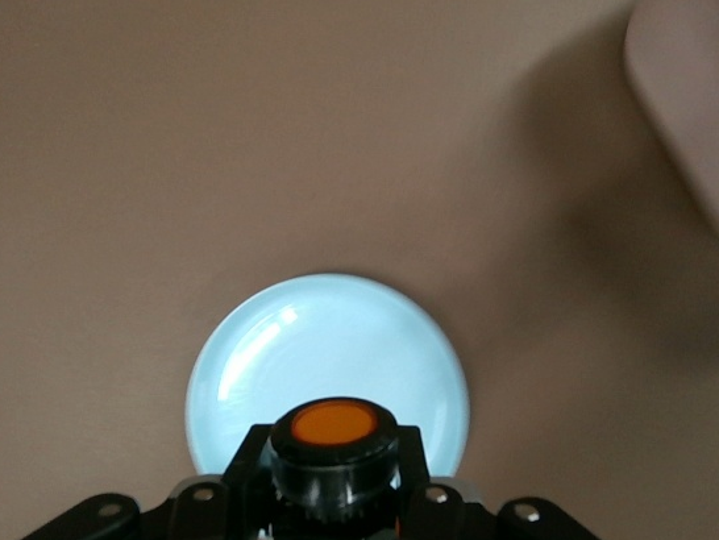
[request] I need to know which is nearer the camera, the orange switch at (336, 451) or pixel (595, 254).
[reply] Going with the orange switch at (336, 451).
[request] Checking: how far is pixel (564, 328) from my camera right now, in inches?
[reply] About 13.9 inches from the camera.
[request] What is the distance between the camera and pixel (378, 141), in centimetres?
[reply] Close to 35.6 centimetres.
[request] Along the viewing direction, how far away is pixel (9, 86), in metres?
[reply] 0.360 metres or so.
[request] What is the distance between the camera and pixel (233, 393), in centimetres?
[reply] 34.6 centimetres.
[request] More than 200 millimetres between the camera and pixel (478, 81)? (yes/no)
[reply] Yes.
